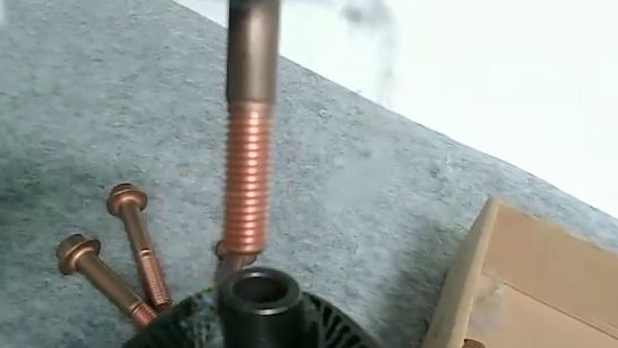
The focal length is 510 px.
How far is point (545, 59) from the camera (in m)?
0.419
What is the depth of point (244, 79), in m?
0.098
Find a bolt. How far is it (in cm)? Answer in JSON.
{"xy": [78, 253], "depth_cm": 23.8}
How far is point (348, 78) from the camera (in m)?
0.509
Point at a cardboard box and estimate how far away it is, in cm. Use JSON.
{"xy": [549, 299], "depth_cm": 32.3}
